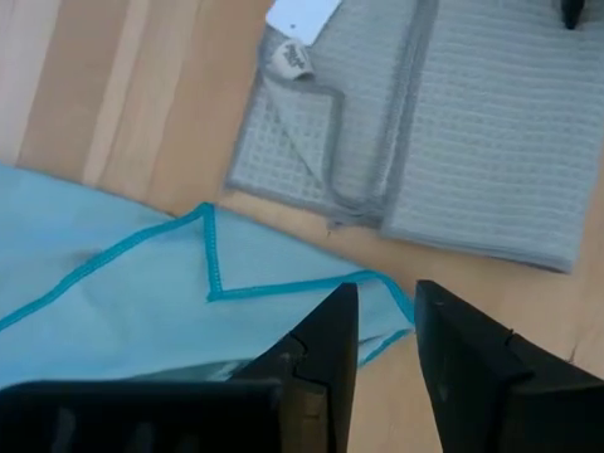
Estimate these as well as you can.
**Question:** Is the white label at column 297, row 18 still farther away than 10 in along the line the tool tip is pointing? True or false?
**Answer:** false

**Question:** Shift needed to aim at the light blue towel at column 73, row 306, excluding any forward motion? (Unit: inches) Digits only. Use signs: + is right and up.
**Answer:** -7.0, -2.9

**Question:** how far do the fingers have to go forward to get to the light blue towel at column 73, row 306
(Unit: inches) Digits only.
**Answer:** 4.7

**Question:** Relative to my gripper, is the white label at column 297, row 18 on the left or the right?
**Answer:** left

